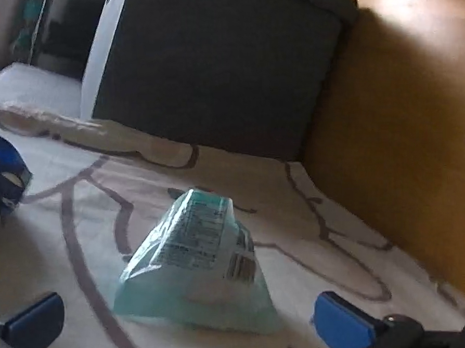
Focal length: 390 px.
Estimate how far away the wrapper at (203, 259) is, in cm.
25.3
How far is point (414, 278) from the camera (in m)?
0.369
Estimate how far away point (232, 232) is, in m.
0.246
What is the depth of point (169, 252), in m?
0.234
